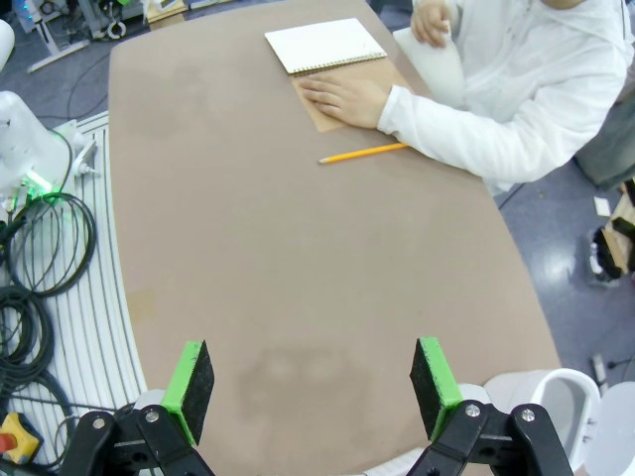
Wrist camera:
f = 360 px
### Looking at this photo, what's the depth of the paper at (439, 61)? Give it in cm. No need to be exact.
63 centimetres

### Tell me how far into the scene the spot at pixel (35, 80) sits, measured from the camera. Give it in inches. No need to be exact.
65 inches

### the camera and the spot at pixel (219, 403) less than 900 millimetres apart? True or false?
true

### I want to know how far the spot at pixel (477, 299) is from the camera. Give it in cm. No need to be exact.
50 centimetres

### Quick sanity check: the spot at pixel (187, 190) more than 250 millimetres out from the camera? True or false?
true

